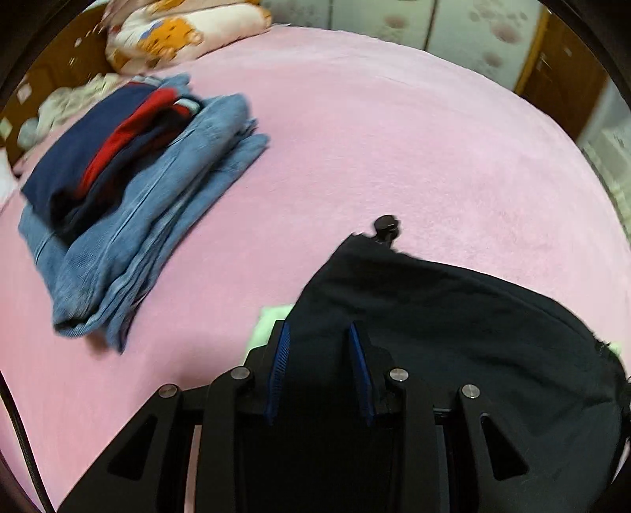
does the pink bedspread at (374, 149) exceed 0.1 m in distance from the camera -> yep
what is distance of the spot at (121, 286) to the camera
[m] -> I'd estimate 0.116 m.
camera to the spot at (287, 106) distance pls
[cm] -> Depth: 25.3 cm.
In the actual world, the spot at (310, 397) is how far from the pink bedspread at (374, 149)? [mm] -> Somewhere around 212 mm.
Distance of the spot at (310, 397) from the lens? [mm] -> Depth: 108 mm.
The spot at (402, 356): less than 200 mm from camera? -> yep
